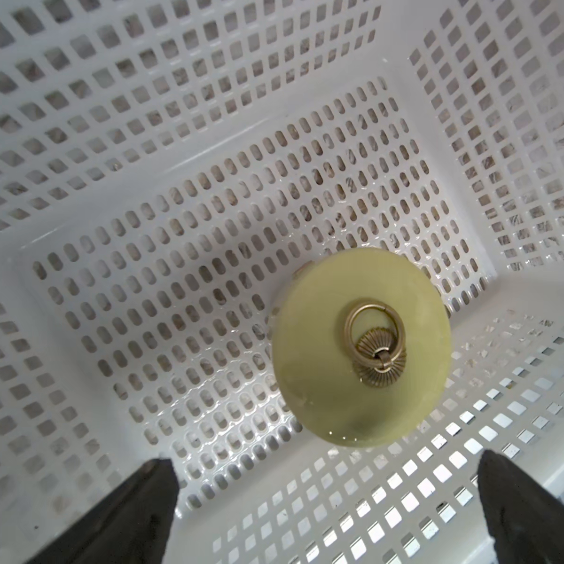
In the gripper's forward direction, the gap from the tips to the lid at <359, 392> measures 32 millimetres.
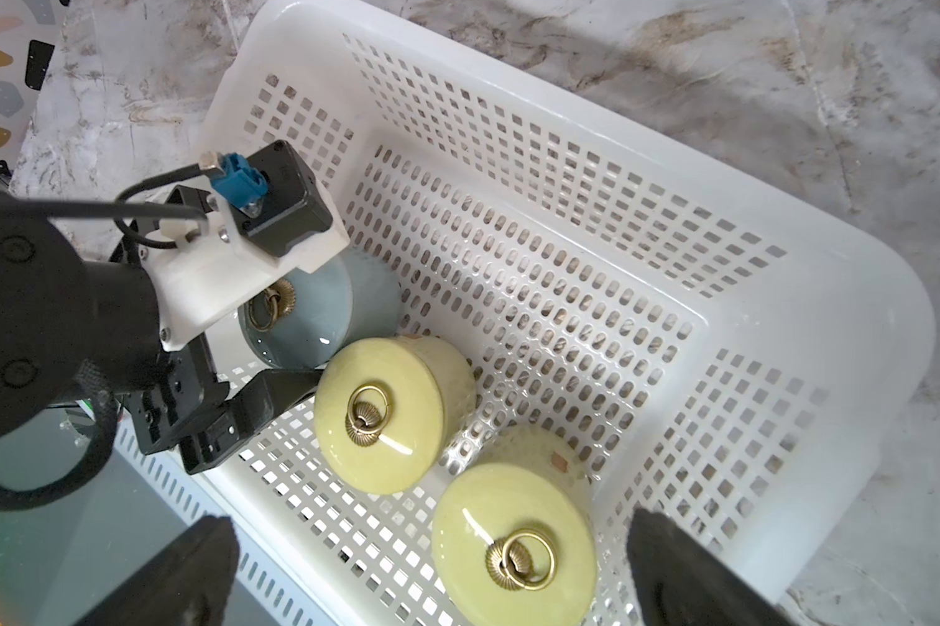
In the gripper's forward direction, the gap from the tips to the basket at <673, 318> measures 167 millimetres.
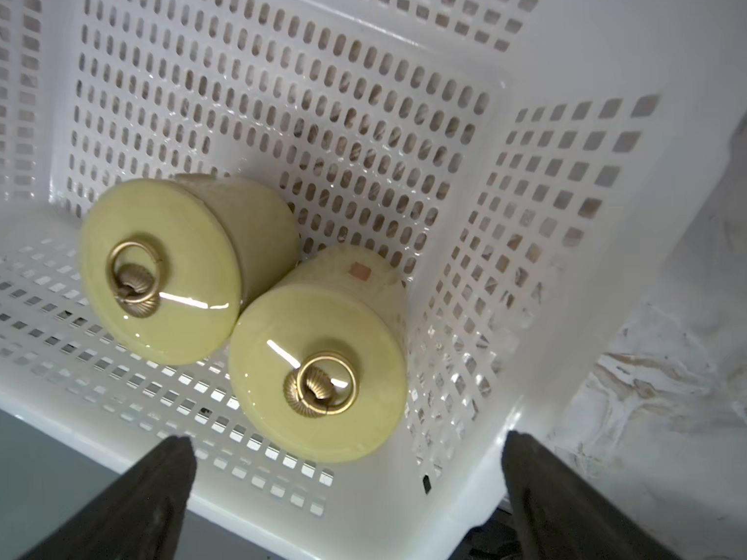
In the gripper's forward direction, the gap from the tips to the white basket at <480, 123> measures 136 millimetres.
